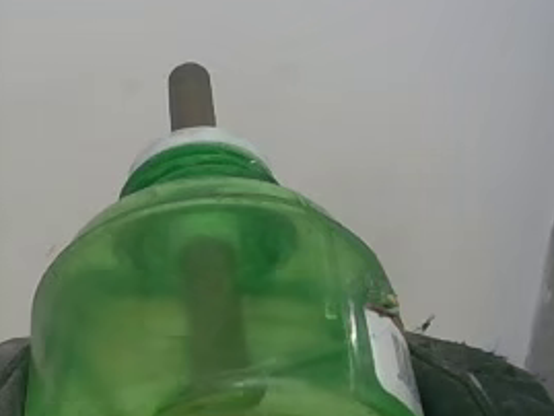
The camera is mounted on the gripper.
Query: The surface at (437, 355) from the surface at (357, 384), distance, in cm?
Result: About 1.5 centimetres.
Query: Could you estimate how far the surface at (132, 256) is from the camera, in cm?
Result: About 8.1 centimetres.
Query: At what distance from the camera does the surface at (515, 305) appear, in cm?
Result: About 69.4 centimetres.
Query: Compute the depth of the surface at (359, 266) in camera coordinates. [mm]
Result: About 86 millimetres.
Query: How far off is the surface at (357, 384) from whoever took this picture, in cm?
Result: About 7.3 centimetres.
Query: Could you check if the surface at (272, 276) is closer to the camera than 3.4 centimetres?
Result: Nope.
